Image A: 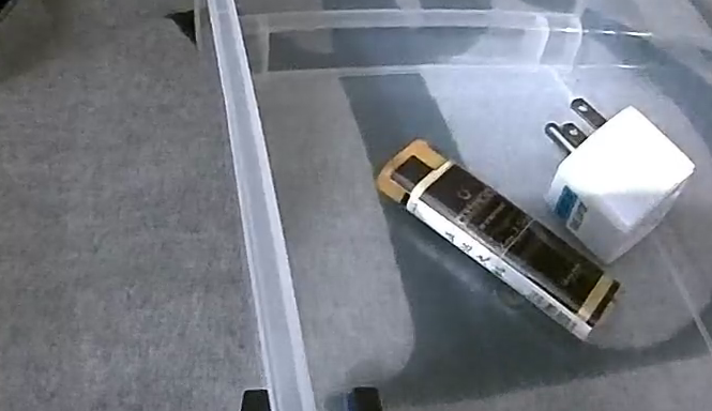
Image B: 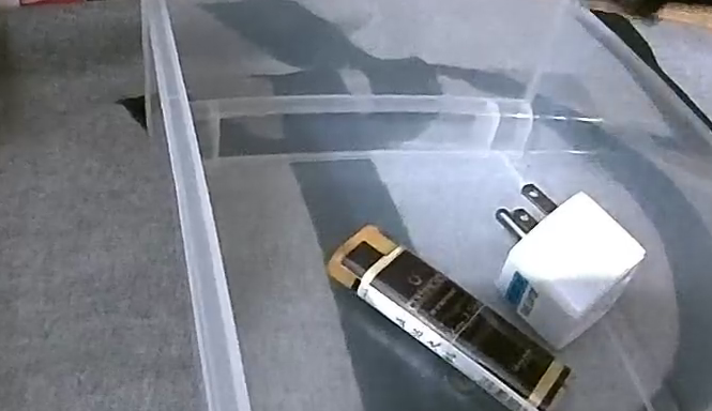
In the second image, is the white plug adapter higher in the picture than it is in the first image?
no
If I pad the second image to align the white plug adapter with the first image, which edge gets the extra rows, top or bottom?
bottom
